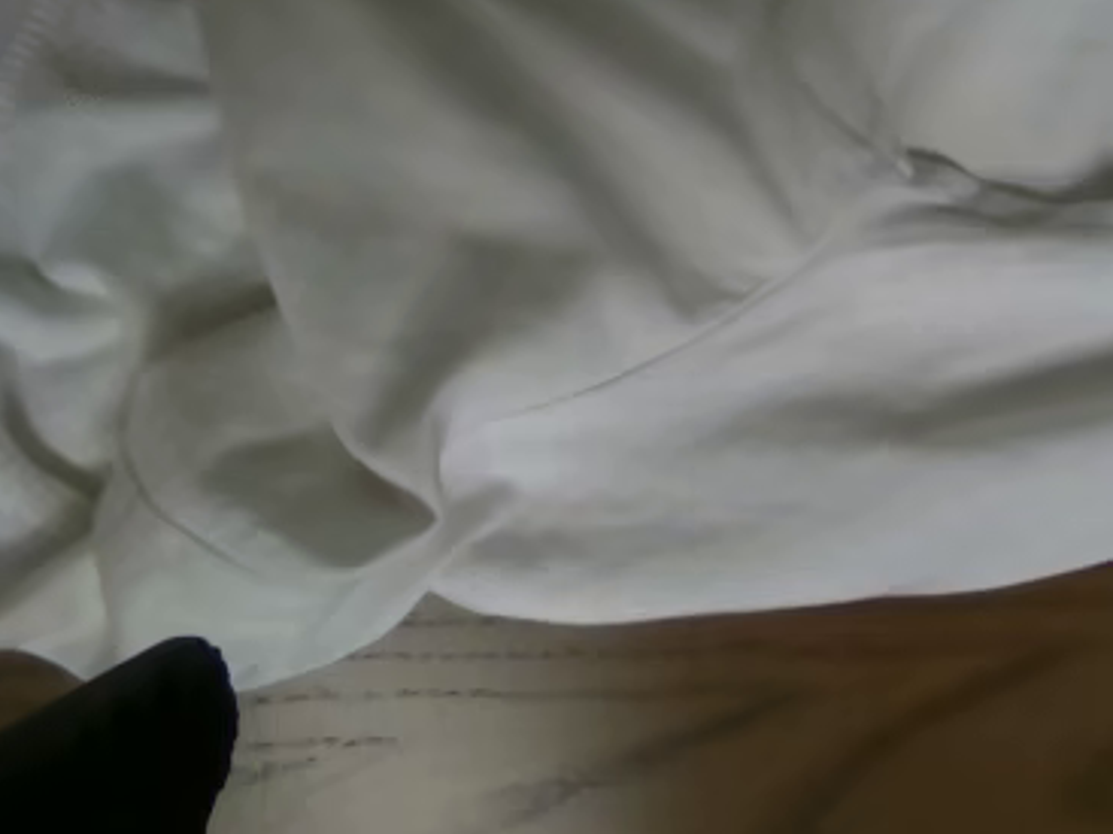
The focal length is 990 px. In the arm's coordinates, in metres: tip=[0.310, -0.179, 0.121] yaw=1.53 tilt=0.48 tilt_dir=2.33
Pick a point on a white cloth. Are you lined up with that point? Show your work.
White cloth: pixel (726, 201)
Where the gripper would land: (505, 435)
Offset right in the image ≈ 0.053 m
Offset up in the image ≈ 0.049 m
Image right, in the arm's axes = (cos(yaw), sin(yaw)) = (cos(1.53), sin(1.53)) = (0.041, 0.999)
Image up, in the arm's axes = (-sin(yaw), cos(yaw)) = (-0.999, 0.041)
Move = offset right × image right + offset up × image up = 0.053 × (0.041, 0.999) + 0.049 × (-0.999, 0.041) = (-0.047, 0.055) m
Goal = tip + move = (0.310, -0.179) + (-0.047, 0.055) = (0.263, -0.124) m
Distance to move = √((-0.047)² + 0.055²) = 0.072 m
Lined up (within 0.02 m)? 0.072 ≥ 0.02, so no
